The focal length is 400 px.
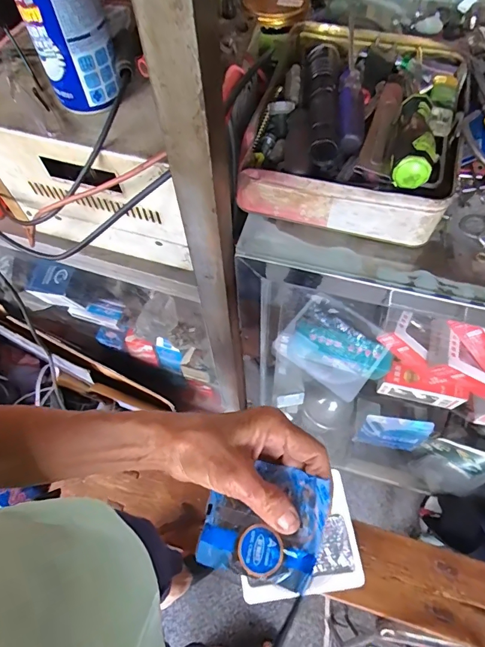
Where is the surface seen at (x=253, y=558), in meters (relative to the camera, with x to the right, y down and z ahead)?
(0.008, 0.163, 0.278)

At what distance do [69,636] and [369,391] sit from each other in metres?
0.717

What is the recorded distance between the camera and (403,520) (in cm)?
115.6

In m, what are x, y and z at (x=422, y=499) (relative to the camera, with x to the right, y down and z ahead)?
(0.516, 0.504, 1.148)

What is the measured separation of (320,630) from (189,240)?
114.2 centimetres

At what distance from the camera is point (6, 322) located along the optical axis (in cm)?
83.5

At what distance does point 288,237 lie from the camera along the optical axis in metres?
0.401

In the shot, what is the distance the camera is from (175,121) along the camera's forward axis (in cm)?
28.2

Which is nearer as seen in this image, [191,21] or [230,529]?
[191,21]

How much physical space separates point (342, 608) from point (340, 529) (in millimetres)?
500

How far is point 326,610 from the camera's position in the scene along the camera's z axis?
1066mm

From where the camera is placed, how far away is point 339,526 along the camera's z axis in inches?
30.59

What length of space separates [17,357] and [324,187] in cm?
96.5

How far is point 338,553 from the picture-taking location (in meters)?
0.758

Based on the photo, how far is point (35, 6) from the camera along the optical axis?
320mm

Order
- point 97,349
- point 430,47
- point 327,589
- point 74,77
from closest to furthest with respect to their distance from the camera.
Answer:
point 74,77, point 430,47, point 327,589, point 97,349

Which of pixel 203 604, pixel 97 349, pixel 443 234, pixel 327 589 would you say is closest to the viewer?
pixel 443 234

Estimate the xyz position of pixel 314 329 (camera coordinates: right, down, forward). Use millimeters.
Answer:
(179, 14, 992)

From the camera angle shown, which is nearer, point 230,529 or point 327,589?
point 230,529

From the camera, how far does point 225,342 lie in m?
0.601

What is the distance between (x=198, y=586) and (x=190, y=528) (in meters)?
0.405

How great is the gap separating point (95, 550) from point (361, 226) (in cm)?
38.0
